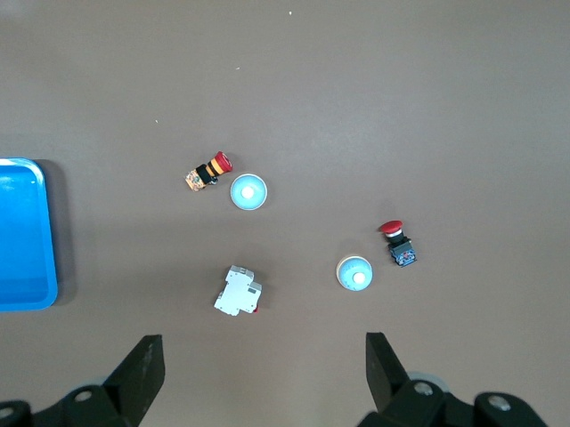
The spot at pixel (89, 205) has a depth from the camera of 60.7cm.
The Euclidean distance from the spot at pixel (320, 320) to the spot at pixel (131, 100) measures 51.7cm.
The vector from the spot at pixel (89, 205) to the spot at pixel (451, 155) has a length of 65.1cm.
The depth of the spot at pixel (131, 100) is 58.6cm.
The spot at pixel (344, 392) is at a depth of 66.7cm.
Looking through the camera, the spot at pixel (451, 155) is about 61.2cm away.
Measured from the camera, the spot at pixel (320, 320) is 64.7cm away.
